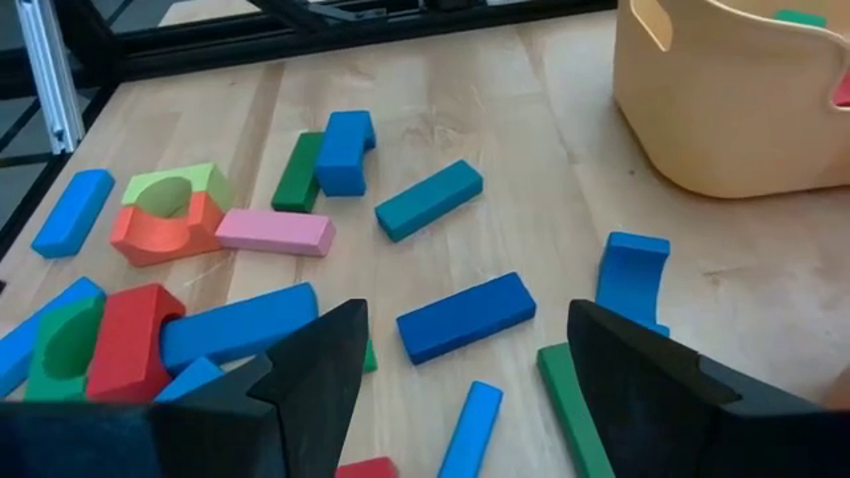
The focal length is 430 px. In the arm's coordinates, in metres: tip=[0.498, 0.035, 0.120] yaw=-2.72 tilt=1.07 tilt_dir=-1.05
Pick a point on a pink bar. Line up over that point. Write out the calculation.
Pink bar: pixel (290, 233)
Going straight down, the gripper lands at: (492, 431)
Gap right in the picture ~ -0.117 m
Gap up in the picture ~ 0.125 m
Picture right, in the arm's axes = (cos(yaw), sin(yaw)) = (cos(-2.72), sin(-2.72)) = (-0.912, -0.409)
Picture up, in the arm's axes = (-sin(yaw), cos(yaw)) = (0.409, -0.912)
Move = gap right * picture right + gap up * picture up = -0.117 * (-0.912, -0.409) + 0.125 * (0.409, -0.912) = (0.158, -0.066) m
Target = tip + move = (0.498, 0.035) + (0.158, -0.066) = (0.656, -0.031) m
Distance to move = sqrt(0.158**2 + (-0.066)**2) = 0.171 m
Lined up to begin with (within 0.02 m)? 0.171 >= 0.02, so no
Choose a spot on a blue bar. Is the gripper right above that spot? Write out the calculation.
Blue bar: pixel (473, 430)
Going straight down, the gripper lands at: (492, 431)
Gap right in the picture ~ -0.008 m
Gap up in the picture ~ 0.000 m
Picture right, in the arm's axes = (cos(yaw), sin(yaw)) = (cos(-2.72), sin(-2.72)) = (-0.912, -0.409)
Picture up, in the arm's axes = (-sin(yaw), cos(yaw)) = (0.409, -0.912)
Move = gap right * picture right + gap up * picture up = -0.008 * (-0.912, -0.409) + 0.000 * (0.409, -0.912) = (0.007, 0.003) m
Target = tip + move = (0.498, 0.035) + (0.007, 0.003) = (0.505, 0.038) m
Distance to move = sqrt(0.007**2 + 0.003**2) = 0.008 m
Lined up (within 0.02 m)? 0.008 < 0.02, so yes
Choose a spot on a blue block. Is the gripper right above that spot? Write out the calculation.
Blue block: pixel (485, 310)
Going straight down, the gripper lands at: (492, 431)
Gap right in the picture ~ 0.001 m
Gap up in the picture ~ 0.064 m
Picture right, in the arm's axes = (cos(yaw), sin(yaw)) = (cos(-2.72), sin(-2.72)) = (-0.912, -0.409)
Picture up, in the arm's axes = (-sin(yaw), cos(yaw)) = (0.409, -0.912)
Move = gap right * picture right + gap up * picture up = 0.001 * (-0.912, -0.409) + 0.064 * (0.409, -0.912) = (0.025, -0.059) m
Target = tip + move = (0.498, 0.035) + (0.025, -0.059) = (0.523, -0.024) m
Distance to move = sqrt(0.025**2 + (-0.059)**2) = 0.064 m
Lined up (within 0.02 m)? 0.064 >= 0.02, so no
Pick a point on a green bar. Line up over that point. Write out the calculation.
Green bar: pixel (296, 193)
Going straight down, the gripper lands at: (492, 431)
Gap right in the picture ~ -0.119 m
Gap up in the picture ~ 0.158 m
Picture right, in the arm's axes = (cos(yaw), sin(yaw)) = (cos(-2.72), sin(-2.72)) = (-0.912, -0.409)
Picture up, in the arm's axes = (-sin(yaw), cos(yaw)) = (0.409, -0.912)
Move = gap right * picture right + gap up * picture up = -0.119 * (-0.912, -0.409) + 0.158 * (0.409, -0.912) = (0.173, -0.095) m
Target = tip + move = (0.498, 0.035) + (0.173, -0.095) = (0.671, -0.060) m
Distance to move = sqrt(0.173**2 + (-0.095)**2) = 0.197 m
Lined up to begin with (within 0.02 m)? 0.197 >= 0.02, so no
